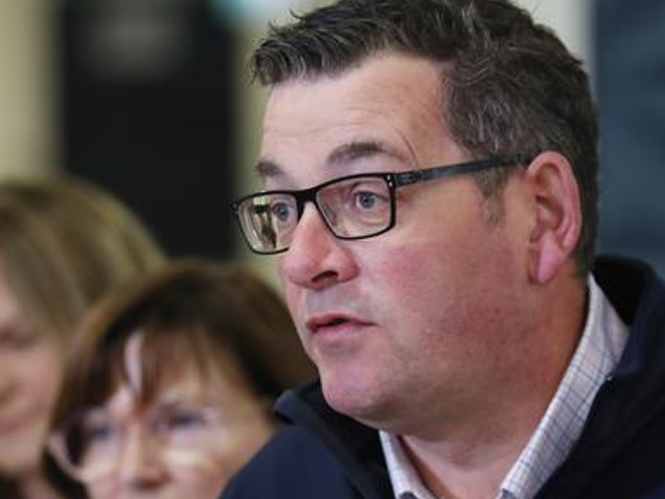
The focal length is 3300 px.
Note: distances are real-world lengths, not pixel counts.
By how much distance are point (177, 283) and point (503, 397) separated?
1.33 meters

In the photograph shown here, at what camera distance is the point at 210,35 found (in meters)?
19.9

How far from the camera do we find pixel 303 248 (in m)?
3.18

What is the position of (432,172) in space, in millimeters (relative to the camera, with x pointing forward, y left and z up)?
(3187, -96, 74)

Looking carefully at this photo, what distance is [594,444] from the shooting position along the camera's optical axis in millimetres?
3165

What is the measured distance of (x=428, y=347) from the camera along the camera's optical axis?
10.4 feet

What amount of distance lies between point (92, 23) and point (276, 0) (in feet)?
7.92

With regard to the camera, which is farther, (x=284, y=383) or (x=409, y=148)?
(x=284, y=383)

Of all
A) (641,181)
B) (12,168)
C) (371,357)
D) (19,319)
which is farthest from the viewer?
(12,168)

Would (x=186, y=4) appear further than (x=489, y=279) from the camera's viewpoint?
Yes

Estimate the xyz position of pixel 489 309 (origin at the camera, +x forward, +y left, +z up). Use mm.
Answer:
(3235, -154, -59)

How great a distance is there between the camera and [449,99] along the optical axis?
10.6 feet

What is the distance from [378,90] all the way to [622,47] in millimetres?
3501

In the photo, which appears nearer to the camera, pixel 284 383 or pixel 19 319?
pixel 284 383

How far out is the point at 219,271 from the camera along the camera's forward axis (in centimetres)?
467

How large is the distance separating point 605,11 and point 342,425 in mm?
3292

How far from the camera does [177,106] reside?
64.8ft

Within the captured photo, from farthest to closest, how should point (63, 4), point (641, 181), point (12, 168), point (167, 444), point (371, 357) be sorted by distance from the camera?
point (63, 4) > point (12, 168) > point (641, 181) > point (167, 444) > point (371, 357)

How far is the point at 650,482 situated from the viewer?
124 inches

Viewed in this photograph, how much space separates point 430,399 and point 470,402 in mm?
67

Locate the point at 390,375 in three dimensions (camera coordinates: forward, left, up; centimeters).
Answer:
(316, -6, -12)

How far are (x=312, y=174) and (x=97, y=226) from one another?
2.57 m

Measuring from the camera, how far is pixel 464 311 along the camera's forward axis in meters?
3.20
